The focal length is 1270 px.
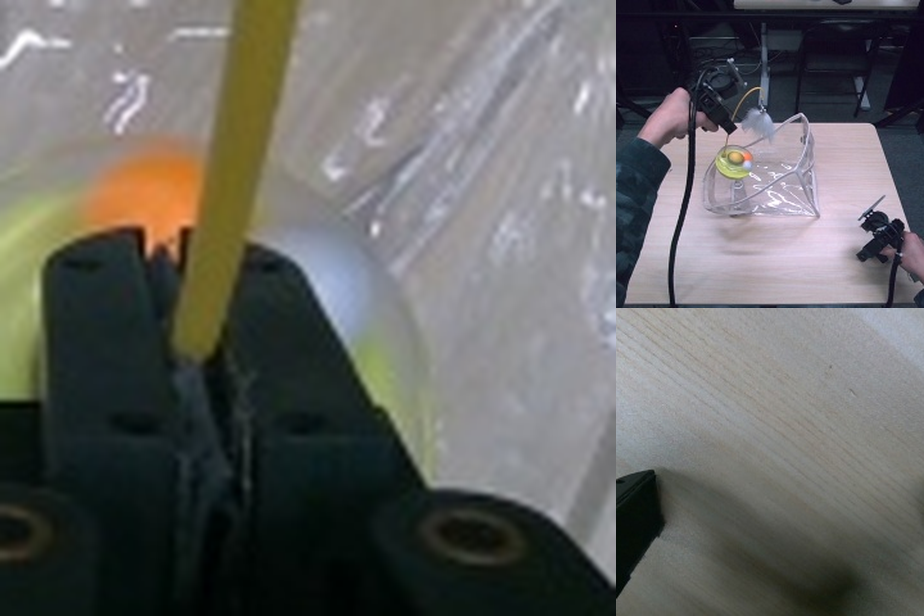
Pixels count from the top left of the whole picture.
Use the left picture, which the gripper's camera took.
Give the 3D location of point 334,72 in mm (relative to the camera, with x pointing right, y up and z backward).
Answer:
(6, 73, -400)

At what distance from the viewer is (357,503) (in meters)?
0.09

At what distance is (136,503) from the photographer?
8.6cm

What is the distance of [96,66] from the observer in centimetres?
38.9

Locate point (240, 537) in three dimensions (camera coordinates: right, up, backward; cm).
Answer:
(-0.5, -1.6, -8.9)

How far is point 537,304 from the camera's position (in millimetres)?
407

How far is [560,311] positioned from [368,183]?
0.229ft

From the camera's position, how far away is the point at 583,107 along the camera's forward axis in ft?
1.35

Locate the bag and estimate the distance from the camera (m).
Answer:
(595,37), 0.412 m

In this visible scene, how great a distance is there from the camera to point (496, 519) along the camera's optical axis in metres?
0.08

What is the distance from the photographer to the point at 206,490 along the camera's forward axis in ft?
0.30

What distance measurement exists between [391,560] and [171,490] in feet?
0.06

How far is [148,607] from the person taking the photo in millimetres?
87
